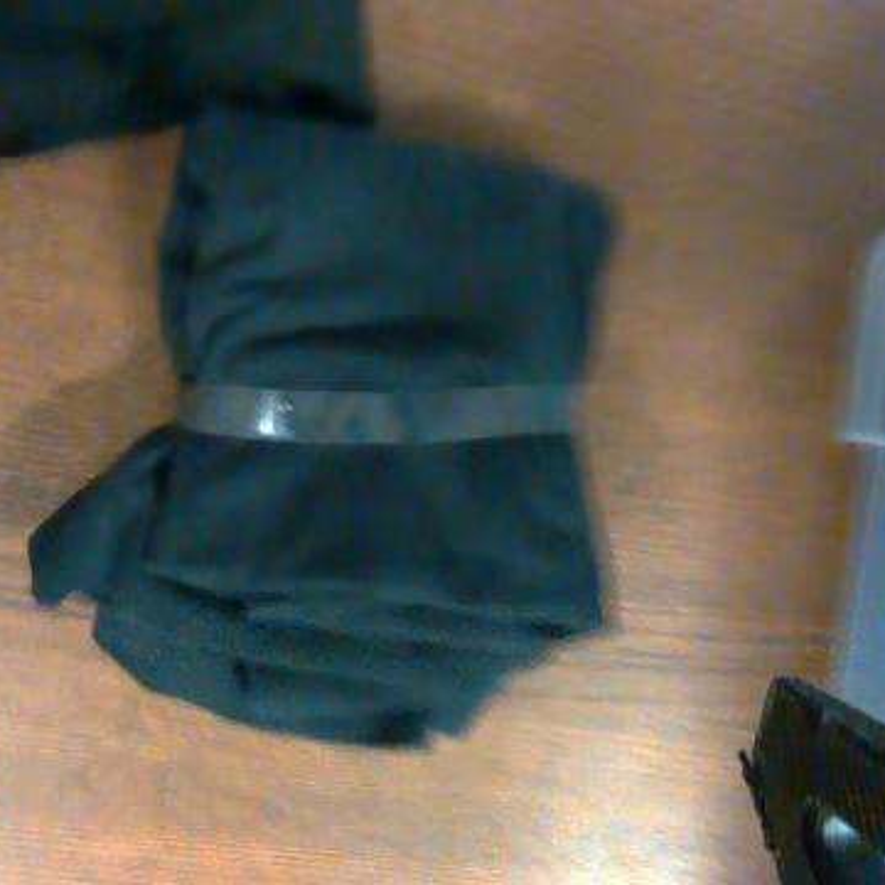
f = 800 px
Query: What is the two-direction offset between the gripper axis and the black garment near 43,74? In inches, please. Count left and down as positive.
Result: [+3.0, -2.7]
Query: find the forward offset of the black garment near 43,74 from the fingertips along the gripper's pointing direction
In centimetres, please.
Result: 13.4
